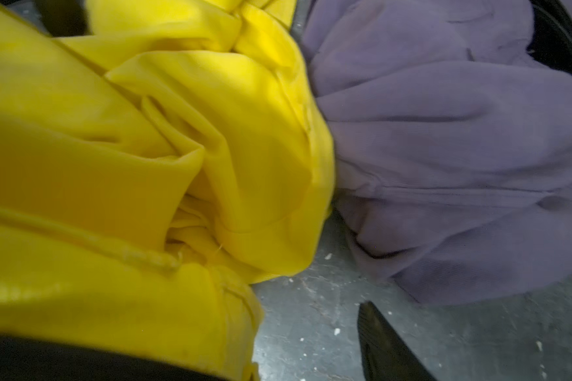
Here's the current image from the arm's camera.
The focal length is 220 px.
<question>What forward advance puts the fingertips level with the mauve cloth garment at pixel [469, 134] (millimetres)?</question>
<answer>70 millimetres.</answer>
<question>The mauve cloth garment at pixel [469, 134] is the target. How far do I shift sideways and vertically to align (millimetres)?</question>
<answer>Right by 100 millimetres / up by 54 millimetres.</answer>
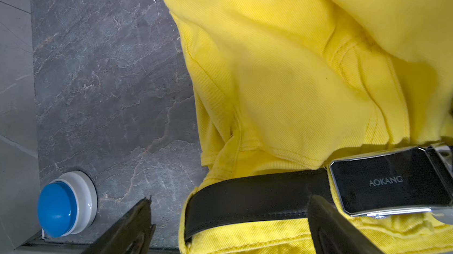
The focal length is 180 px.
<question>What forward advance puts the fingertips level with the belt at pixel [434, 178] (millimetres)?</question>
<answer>33 millimetres.</answer>
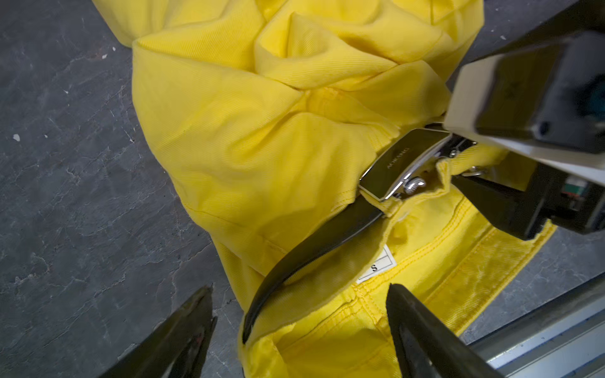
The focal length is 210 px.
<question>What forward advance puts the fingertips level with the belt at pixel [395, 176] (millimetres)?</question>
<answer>62 millimetres.</answer>
